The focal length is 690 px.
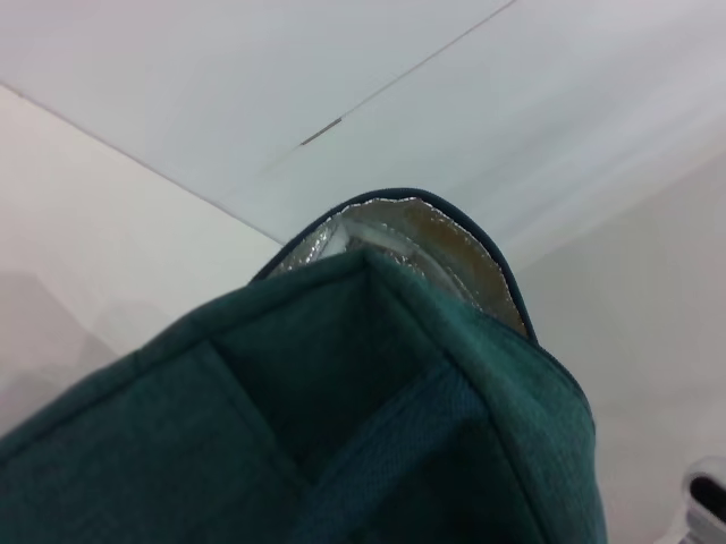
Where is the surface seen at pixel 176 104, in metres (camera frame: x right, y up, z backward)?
(-0.129, 0.123, -0.503)

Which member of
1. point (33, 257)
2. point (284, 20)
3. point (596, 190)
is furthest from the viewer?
point (596, 190)

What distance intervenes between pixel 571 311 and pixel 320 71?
111.8 cm

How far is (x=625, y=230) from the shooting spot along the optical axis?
149.4 cm

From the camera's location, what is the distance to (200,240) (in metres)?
0.595

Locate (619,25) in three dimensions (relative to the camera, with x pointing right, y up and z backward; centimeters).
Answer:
(26.4, 25.0, -69.8)

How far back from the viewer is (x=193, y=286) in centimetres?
52.7

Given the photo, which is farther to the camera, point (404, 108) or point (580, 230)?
point (580, 230)

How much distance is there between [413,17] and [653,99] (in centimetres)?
52.6

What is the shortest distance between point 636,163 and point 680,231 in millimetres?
376

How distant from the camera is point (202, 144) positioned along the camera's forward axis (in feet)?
1.833

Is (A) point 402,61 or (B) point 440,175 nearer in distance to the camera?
(A) point 402,61

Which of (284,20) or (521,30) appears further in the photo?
(521,30)

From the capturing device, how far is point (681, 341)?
148.1 cm

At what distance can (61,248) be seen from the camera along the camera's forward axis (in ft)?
1.267

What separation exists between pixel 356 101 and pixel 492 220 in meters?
0.531

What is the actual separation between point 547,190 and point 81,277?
2.739 ft

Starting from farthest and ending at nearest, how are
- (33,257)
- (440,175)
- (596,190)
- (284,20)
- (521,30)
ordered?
(596,190) > (440,175) > (521,30) > (284,20) > (33,257)

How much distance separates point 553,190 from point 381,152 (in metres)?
0.480

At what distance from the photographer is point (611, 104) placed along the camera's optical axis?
2.881 feet

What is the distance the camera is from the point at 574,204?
122.5cm

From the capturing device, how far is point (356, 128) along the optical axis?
64.4 cm

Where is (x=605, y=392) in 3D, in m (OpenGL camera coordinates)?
(0.541, -0.257, -1.510)
